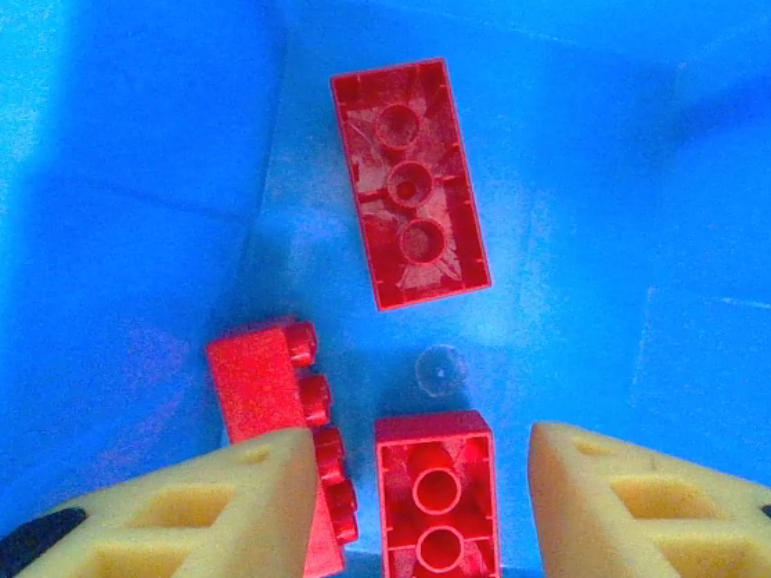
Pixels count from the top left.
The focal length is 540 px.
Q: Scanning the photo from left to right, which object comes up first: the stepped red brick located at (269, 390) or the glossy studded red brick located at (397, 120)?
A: the stepped red brick
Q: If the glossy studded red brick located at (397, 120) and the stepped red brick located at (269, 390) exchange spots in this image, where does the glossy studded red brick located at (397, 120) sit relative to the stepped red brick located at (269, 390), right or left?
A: left
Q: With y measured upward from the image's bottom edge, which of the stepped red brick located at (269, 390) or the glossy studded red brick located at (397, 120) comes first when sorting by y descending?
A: the glossy studded red brick
